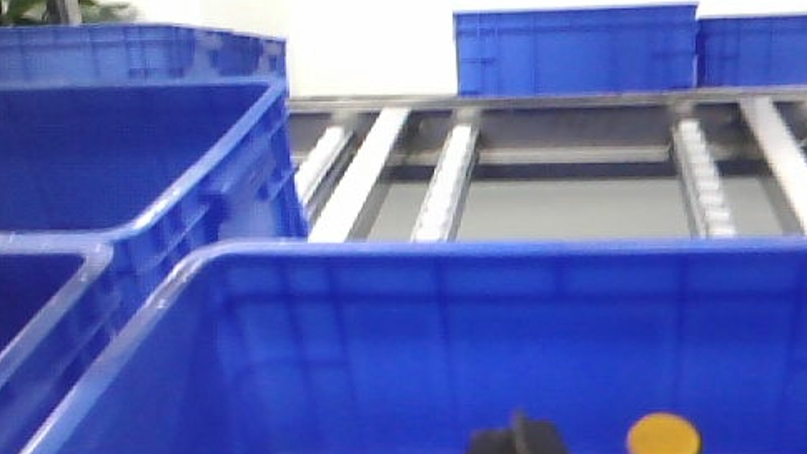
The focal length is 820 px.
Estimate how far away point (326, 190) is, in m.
1.016
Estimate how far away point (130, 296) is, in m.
0.504
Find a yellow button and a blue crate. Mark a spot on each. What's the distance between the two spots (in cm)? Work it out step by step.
Yellow button: at (663, 439), depth ≈ 43.9 cm
Blue crate: at (581, 50), depth ≈ 145.1 cm
Offset across the image ≈ 47.5 cm
Depth offset = 145.1 − 43.9 = 101.2 cm
Total distance = √(offset across the image² + depth offset²) = √(47.5² + 101.2²) = 111.8 cm
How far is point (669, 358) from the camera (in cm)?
48.9
